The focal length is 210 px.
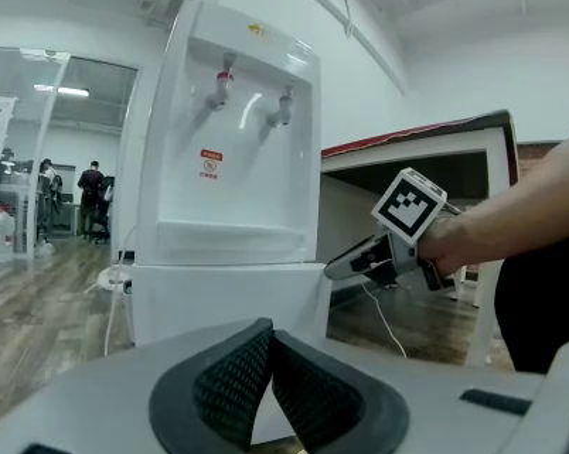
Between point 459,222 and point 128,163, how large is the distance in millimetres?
2698

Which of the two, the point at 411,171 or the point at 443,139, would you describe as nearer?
the point at 411,171

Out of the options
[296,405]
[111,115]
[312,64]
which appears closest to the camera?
[296,405]

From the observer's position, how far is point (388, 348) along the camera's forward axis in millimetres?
746

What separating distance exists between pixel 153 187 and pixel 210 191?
0.291 feet

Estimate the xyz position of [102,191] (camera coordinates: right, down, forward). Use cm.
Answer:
(-304.0, -60.5, 287.1)

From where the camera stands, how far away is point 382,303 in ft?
4.206

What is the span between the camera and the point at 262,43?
305 mm

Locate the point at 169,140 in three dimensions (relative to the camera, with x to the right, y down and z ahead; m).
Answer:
(-0.160, -0.122, 0.264)

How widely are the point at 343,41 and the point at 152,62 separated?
2292 mm

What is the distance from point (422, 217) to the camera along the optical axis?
231 millimetres

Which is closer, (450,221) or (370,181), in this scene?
(450,221)

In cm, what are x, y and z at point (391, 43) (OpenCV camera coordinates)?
(127.2, -213.0, 190.3)

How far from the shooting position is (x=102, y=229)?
117.21 inches

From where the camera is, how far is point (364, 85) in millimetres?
1452

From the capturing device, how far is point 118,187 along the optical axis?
6.286ft

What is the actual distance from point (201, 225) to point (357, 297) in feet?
4.460

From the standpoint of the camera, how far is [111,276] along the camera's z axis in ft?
3.831

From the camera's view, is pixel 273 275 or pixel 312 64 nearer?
pixel 273 275

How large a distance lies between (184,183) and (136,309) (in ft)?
0.617

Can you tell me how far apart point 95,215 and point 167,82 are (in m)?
4.084

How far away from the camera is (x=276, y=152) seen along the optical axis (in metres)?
0.380

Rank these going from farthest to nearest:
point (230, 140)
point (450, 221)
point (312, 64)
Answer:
point (312, 64) → point (230, 140) → point (450, 221)
